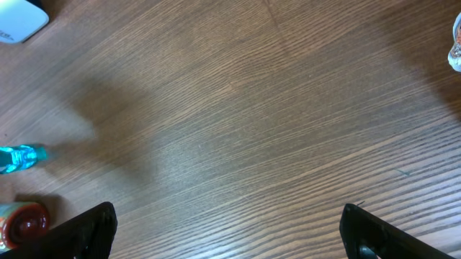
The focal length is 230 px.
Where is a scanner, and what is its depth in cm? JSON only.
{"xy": [18, 21], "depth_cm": 32.3}
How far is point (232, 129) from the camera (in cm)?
28.6
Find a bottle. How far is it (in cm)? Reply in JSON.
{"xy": [14, 157], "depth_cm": 33.5}
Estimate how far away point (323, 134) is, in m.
0.260
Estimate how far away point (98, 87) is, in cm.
33.1
